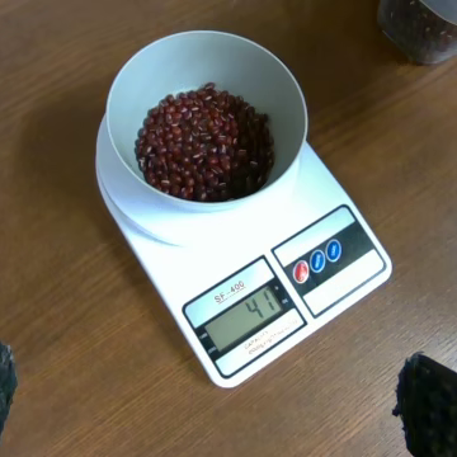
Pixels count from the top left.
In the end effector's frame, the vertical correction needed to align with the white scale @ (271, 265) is 7.6 centimetres down.
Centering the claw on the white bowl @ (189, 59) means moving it 1.6 centimetres left and 5.3 centimetres up.
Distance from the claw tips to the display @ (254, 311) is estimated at 18.5 centimetres.
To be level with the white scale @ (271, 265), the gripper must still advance 17.4 centimetres.
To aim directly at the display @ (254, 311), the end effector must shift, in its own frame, down.
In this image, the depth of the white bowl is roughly 27.5 centimetres.
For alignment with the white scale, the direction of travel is right.
